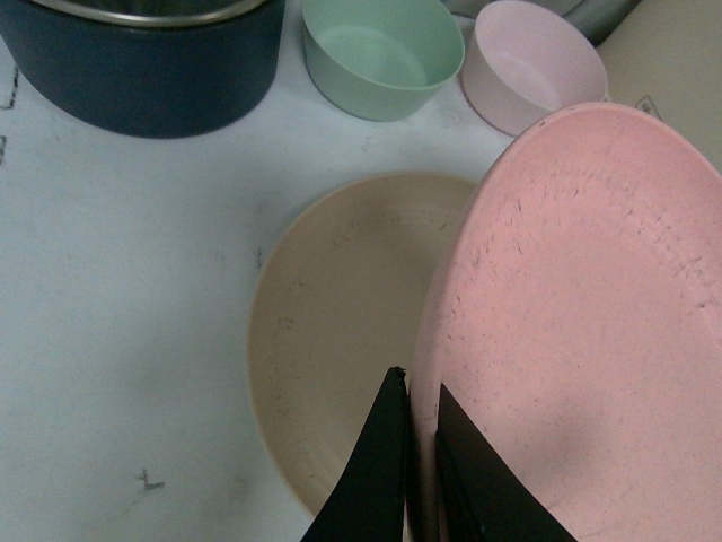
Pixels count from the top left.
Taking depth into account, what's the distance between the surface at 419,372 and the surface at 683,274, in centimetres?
16.0
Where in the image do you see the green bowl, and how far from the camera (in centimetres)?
382,55, 35.2 cm
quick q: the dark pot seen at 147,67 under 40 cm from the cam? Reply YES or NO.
YES
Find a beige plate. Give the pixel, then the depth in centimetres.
339,328, 24.4 cm
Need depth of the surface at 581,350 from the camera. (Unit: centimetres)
14.9
